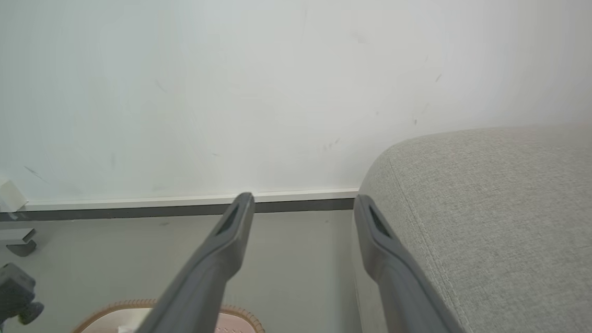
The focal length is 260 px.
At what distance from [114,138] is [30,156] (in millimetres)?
287

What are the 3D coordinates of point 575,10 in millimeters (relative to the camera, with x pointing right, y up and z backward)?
(529, 299, -438)

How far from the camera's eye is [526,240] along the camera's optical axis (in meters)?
0.17

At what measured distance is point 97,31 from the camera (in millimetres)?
524

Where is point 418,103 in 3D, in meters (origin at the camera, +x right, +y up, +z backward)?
(0.271, 0.141, -0.558)

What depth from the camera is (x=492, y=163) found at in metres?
0.25

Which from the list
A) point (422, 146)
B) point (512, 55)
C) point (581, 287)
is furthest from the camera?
point (512, 55)

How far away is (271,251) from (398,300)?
60.6 cm

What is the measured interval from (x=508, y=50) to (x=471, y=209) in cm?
47.0

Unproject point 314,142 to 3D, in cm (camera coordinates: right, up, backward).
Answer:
(4.4, 5.9, -62.5)

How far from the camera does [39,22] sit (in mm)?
517

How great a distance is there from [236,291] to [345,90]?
1.644 ft

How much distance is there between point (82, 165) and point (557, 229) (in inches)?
37.41

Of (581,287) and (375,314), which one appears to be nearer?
(581,287)

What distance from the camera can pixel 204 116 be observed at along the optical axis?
0.61 m

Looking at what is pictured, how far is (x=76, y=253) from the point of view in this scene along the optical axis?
69.0 cm

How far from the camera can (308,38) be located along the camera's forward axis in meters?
0.51

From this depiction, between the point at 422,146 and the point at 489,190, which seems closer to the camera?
the point at 489,190

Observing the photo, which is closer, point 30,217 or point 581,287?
point 581,287

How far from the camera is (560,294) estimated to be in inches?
5.39

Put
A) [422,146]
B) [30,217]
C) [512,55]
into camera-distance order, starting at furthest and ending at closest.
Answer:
[30,217]
[512,55]
[422,146]

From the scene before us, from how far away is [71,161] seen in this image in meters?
0.70

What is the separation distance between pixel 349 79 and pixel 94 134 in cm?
63.6
